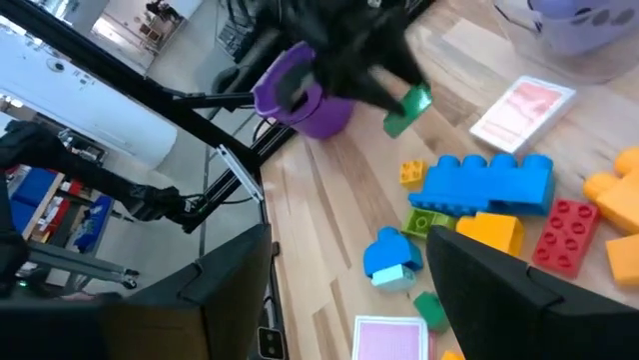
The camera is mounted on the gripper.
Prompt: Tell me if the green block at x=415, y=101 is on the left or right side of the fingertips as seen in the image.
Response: right

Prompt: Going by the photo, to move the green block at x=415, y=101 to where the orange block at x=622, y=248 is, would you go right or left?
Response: right

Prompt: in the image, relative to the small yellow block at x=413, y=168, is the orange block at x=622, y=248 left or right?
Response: right

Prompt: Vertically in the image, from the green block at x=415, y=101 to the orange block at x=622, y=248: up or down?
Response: down

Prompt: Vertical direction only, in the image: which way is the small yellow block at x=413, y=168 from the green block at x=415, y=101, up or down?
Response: down

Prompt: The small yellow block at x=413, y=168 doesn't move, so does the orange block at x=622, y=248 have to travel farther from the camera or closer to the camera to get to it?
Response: farther

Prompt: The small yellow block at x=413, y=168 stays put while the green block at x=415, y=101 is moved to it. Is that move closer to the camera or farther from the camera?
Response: farther

